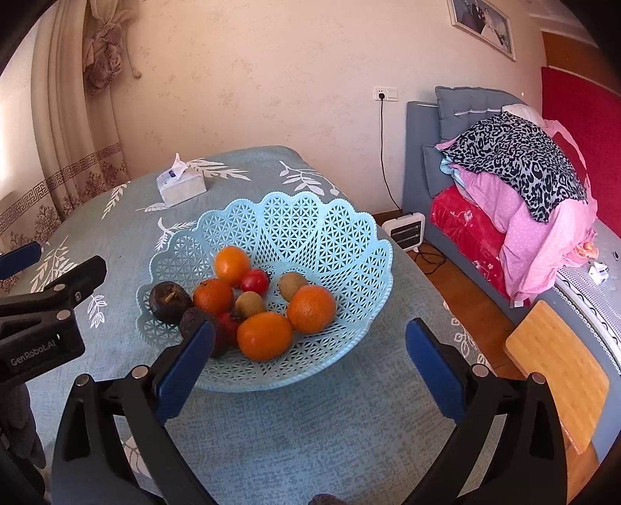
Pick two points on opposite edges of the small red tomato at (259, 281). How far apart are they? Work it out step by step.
Real size ≈ 2.5 cm
Edge pixels: (242, 278), (269, 284)
Size in pixels = √((269 - 242)² + (284 - 278)²) = 28 px
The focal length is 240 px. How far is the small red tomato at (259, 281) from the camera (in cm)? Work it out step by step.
Distance = focal length × real size / size in pixels = 240 × 2.5 / 28 = 21.4 cm
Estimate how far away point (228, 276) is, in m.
0.216
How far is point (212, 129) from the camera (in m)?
1.040
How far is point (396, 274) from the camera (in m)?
0.229
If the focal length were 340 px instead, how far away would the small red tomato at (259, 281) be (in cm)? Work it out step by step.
Distance = focal length × real size / size in pixels = 340 × 2.5 / 28 = 30.4 cm
